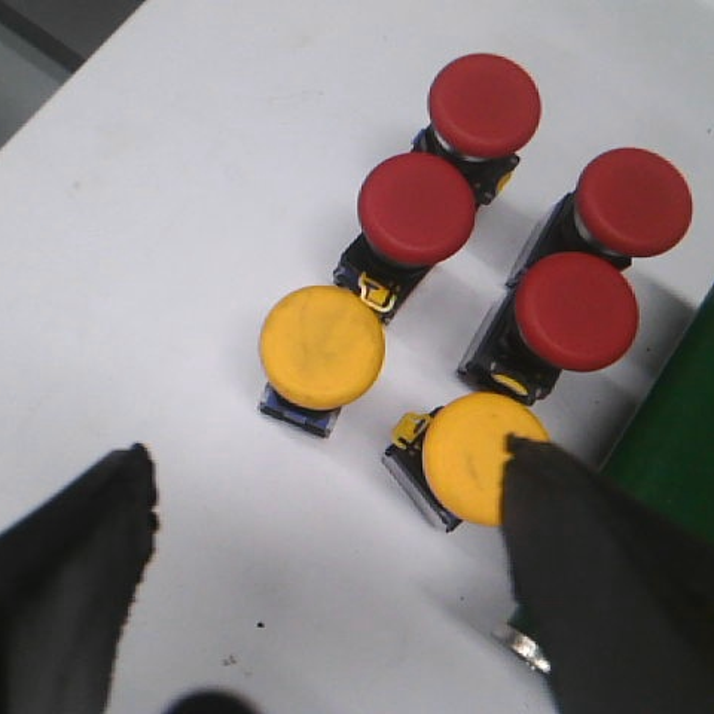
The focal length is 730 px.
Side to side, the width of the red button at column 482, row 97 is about 4 centimetres.
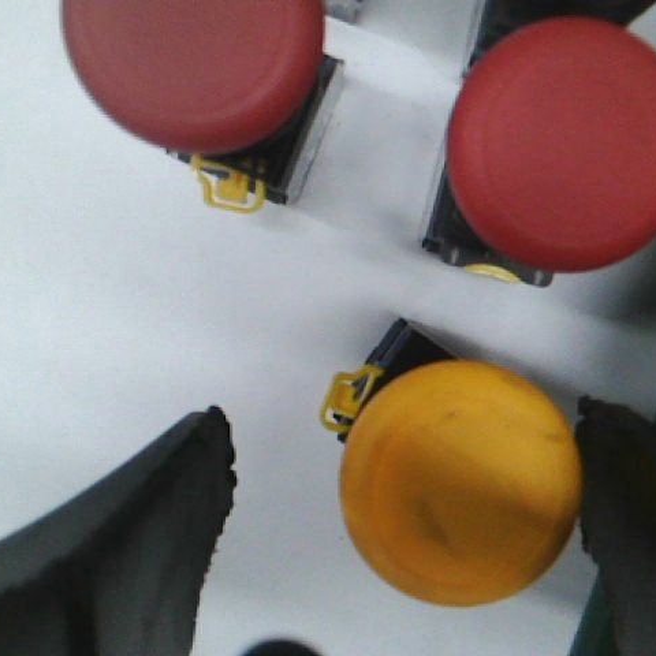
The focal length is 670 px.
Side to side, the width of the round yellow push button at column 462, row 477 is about 4 centimetres.
